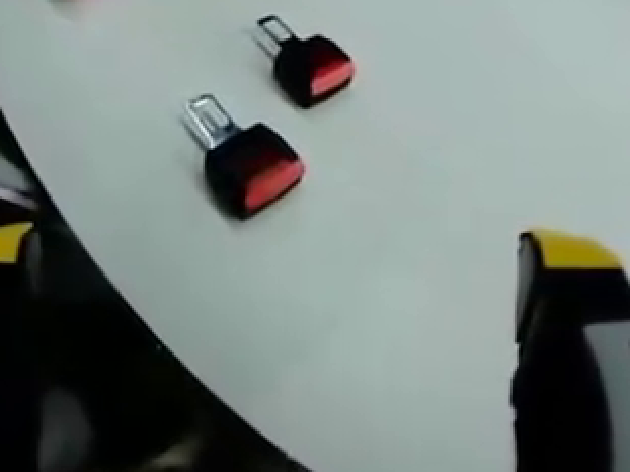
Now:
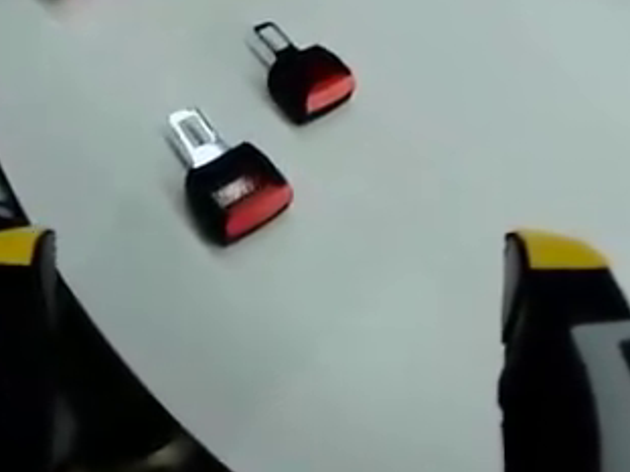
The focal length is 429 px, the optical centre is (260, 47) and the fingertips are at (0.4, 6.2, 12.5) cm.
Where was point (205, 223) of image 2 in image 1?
[224, 199]
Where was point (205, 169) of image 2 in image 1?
[221, 149]
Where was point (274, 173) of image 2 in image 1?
[287, 150]
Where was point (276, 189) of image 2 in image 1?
[288, 165]
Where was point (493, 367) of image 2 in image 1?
[506, 365]
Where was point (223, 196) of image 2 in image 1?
[239, 173]
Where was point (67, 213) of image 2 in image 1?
[93, 197]
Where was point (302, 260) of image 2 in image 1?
[315, 236]
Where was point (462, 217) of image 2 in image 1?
[460, 198]
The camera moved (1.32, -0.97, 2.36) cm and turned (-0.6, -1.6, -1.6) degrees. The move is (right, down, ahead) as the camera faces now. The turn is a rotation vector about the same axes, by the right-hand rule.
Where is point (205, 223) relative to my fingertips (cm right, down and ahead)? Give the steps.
Match in image 1: (224, 199)
Lens distortion: too large to triangulate
Estimated depth ≈ 22.9 cm
Right of the camera ≈ -3.1 cm
Down from the camera ≈ 10.1 cm
Offset = (right, down, depth) − fingertips = (-3.1, 10.1, 22.9) − (0.4, 6.2, 12.5) = (-3.5, 3.9, 10.4) cm
Between the fingers? no
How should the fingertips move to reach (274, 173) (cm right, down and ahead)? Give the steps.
Match in image 1: (287, 150)
Lens distortion: small
Corrected for the turn = (287, 150) rotated by (0.6, 1.6, 1.6) degrees = (296, 146)
Parallax in y = 146 − 173 = -27 px
Pixels from centre = 146 − 47 = 99 px
Depth = (focal length × move down − pixels from centre × move ahead) ÷ parallax = (429 × (-0.97) − 99 × 2.36) ÷ (-27) = (-416.13 − 233.64) ÷ (-27) = -649.77 ÷ (-27) = 24.1 cm
Right of the camera ≈ 0.8 cm
Down from the camera ≈ 7.3 cm
Offset = (right, down, depth) − fingertips = (0.8, 7.3, 24.1) − (0.4, 6.2, 12.5) = (0.4, 1.1, 11.6) cm
Between the fingers? no
